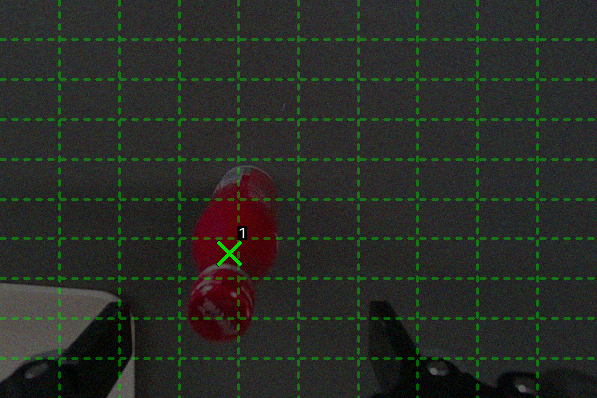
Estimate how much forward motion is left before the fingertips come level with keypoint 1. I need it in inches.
around 1.7 inches
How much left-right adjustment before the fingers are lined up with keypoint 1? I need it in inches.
0.4 inches left
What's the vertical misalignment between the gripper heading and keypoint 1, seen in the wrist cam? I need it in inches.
0.3 inches up
